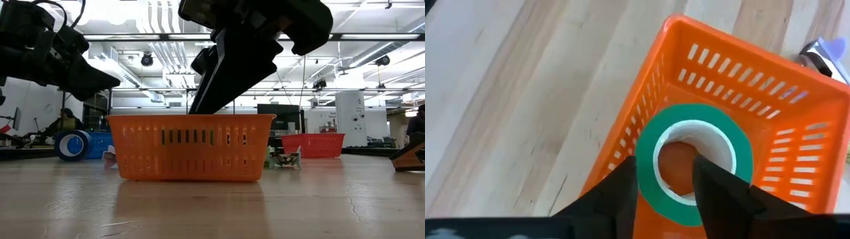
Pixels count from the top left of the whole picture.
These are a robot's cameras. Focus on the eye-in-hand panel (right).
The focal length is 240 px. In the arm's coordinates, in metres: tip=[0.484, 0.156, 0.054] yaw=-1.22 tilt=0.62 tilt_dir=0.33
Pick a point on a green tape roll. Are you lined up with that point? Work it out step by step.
Green tape roll: at (734, 153)
Where the gripper would land if it went straight down: (662, 176)
Offset right in the image ≈ 0.033 m
Offset up in the image ≈ 0.008 m
Image right, in the arm's axes = (cos(yaw), sin(yaw)) = (cos(-1.22), sin(-1.22)) = (0.344, -0.939)
Image up, in the arm's axes = (-sin(yaw), cos(yaw)) = (0.939, 0.344)
Move = offset right × image right + offset up × image up = 0.033 × (0.344, -0.939) + 0.008 × (0.939, 0.344) = (0.019, -0.028) m
Goal = tip + move = (0.484, 0.156) + (0.019, -0.028) = (0.503, 0.128) m
Distance to move = √(0.019² + (-0.028)²) = 0.034 m
Lined up (within 0.02 m)? 0.034 ≥ 0.02, so no
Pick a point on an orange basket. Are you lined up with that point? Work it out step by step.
Orange basket: at (793, 156)
Where the gripper would land if it went straight down: (662, 176)
Offset right in the image ≈ 0.082 m
Offset up in the image ≈ 0.011 m
Image right, in the arm's axes = (cos(yaw), sin(yaw)) = (cos(-1.22), sin(-1.22)) = (0.344, -0.939)
Image up, in the arm's axes = (-sin(yaw), cos(yaw)) = (0.939, 0.344)
Move = offset right × image right + offset up × image up = 0.082 × (0.344, -0.939) + 0.011 × (0.939, 0.344) = (0.039, -0.073) m
Goal = tip + move = (0.484, 0.156) + (0.039, -0.073) = (0.523, 0.083) m
Distance to move = √(0.039² + (-0.073)²) = 0.083 m
Lined up (within 0.02 m)? 0.083 ≥ 0.02, so no
